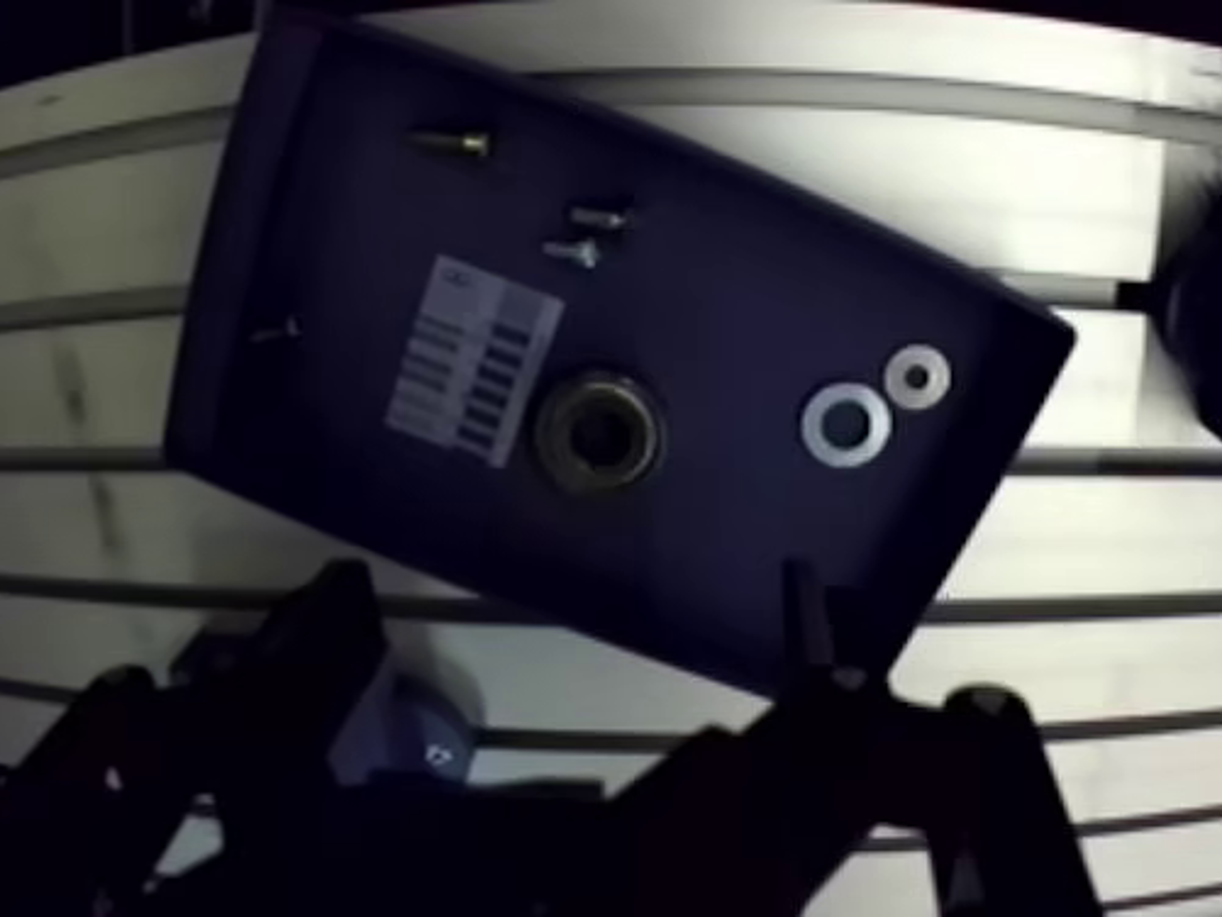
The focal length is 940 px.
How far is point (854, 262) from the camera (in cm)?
23.1
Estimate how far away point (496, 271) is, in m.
0.229
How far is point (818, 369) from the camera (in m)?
0.242
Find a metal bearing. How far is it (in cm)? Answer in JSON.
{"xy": [845, 393], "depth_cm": 24.1}
